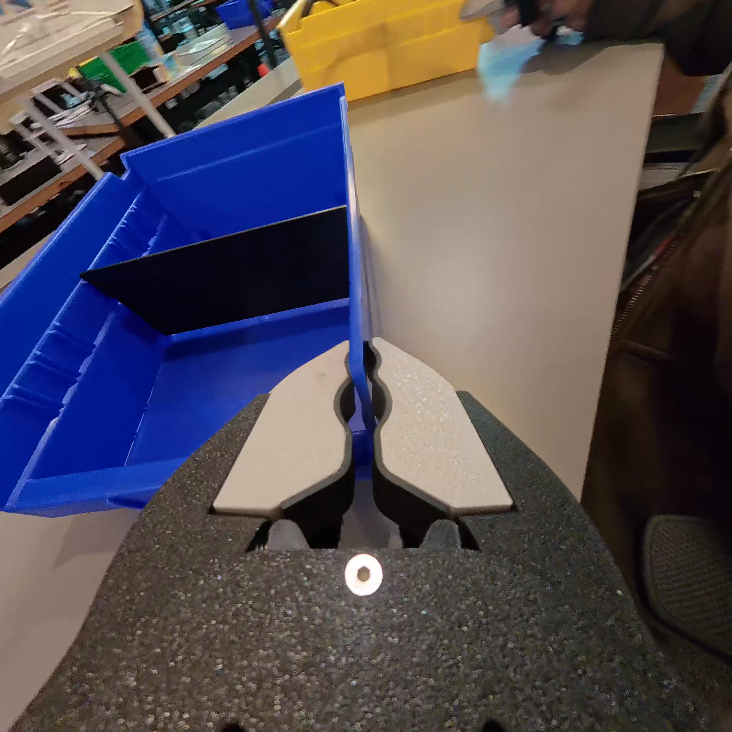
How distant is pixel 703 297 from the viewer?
228 millimetres

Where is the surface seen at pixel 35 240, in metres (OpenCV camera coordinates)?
(-1.390, -0.529, 1.293)

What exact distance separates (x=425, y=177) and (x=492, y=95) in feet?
0.632

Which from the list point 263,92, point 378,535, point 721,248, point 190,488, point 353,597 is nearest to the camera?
point 353,597

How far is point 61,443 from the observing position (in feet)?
0.589

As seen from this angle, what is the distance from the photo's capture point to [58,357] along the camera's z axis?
190mm

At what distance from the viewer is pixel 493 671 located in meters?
0.040

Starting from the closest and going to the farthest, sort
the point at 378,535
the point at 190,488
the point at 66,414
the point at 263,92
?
the point at 190,488, the point at 378,535, the point at 66,414, the point at 263,92

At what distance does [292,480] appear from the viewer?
6.9 centimetres

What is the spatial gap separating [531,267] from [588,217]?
2.81 inches

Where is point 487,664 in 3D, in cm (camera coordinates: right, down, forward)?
(1.6, 4.0, 4.1)

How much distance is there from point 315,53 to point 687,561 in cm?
69.1

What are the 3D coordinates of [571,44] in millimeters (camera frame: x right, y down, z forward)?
(288, -452, 431)

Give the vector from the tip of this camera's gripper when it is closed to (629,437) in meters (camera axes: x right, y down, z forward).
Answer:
(0.215, 0.068, 0.106)

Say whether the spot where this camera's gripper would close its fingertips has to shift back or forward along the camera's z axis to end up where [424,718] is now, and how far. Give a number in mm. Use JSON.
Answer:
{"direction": "back", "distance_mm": 107}

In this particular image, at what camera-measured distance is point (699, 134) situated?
37.8 cm

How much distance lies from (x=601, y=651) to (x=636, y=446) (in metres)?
0.275

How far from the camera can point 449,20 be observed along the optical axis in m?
0.414

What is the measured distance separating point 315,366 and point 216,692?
0.080 m

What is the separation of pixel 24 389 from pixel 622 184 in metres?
0.447

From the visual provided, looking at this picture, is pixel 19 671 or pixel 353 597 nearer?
pixel 353 597

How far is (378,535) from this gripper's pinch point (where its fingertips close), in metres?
0.101

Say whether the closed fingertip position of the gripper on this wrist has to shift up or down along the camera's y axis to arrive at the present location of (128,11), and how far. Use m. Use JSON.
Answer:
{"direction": "up", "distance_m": 0.524}

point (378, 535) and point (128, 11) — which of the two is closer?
point (378, 535)

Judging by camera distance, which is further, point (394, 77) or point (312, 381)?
point (394, 77)

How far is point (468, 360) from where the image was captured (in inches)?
8.04

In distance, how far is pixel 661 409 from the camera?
24.9 centimetres
